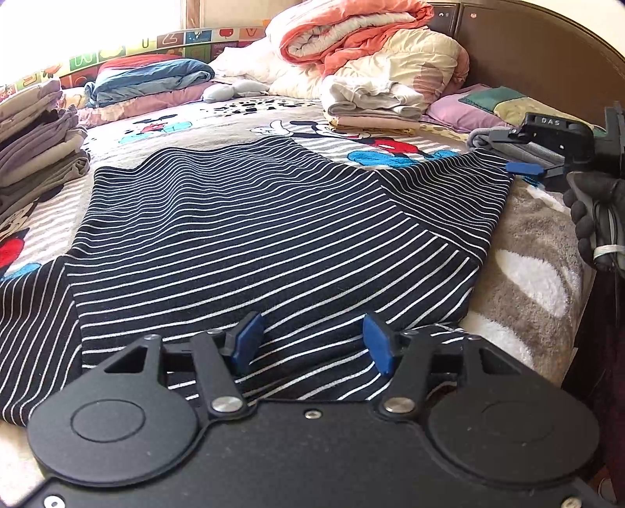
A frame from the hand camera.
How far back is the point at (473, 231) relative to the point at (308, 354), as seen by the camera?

8.7 centimeters

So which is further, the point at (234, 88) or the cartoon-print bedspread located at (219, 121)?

the point at (234, 88)

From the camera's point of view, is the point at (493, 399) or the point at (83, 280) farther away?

the point at (83, 280)

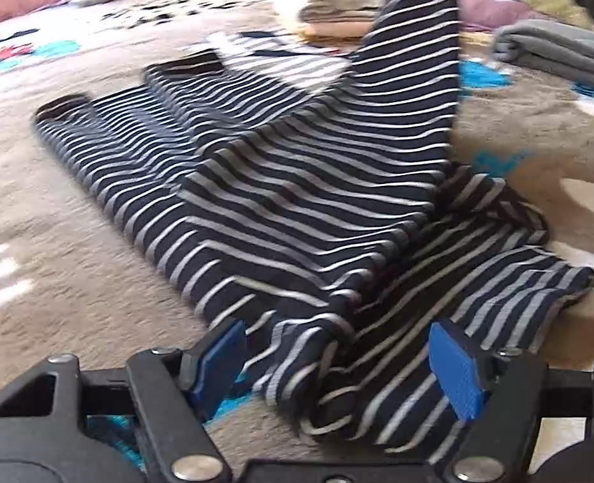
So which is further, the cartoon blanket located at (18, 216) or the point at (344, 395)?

the cartoon blanket located at (18, 216)

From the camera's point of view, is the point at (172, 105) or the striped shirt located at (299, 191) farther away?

the point at (172, 105)

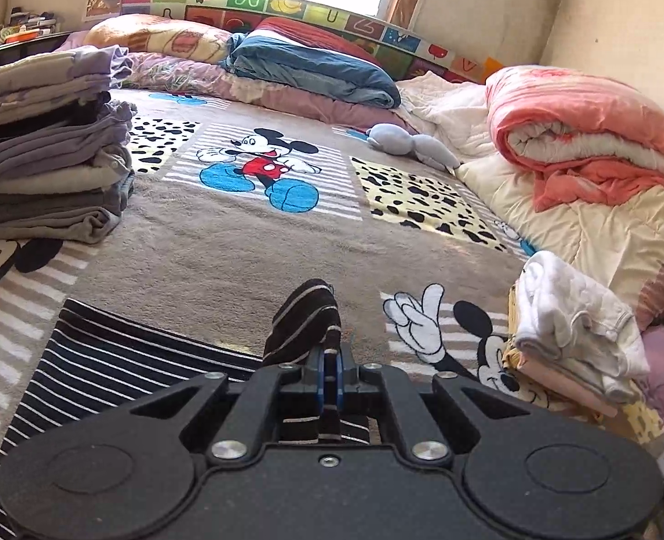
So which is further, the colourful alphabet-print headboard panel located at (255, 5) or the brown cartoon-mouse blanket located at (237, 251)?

the colourful alphabet-print headboard panel

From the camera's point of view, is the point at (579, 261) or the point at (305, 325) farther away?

the point at (579, 261)

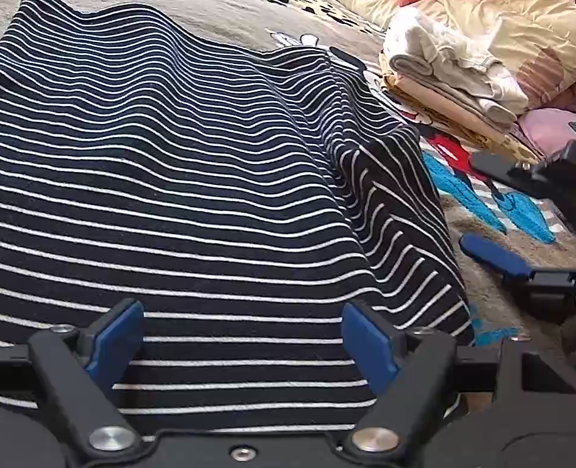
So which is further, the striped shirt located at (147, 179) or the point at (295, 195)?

the point at (295, 195)

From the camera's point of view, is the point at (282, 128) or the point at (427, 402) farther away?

the point at (282, 128)

